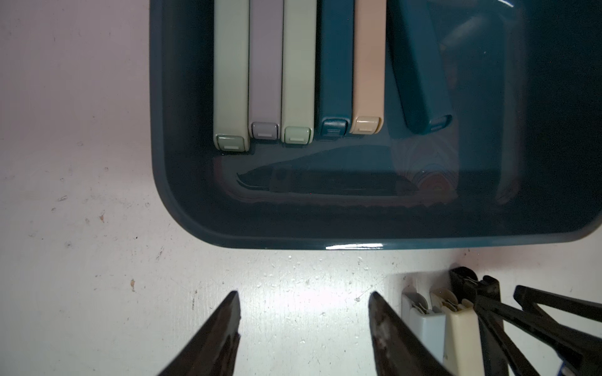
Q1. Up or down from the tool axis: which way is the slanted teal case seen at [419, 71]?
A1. Shift up.

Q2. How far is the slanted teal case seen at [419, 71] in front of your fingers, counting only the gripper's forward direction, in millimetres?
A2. Looks like 149 mm.

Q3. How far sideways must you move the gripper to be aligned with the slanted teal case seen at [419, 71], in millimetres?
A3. 107 mm right, more or less.

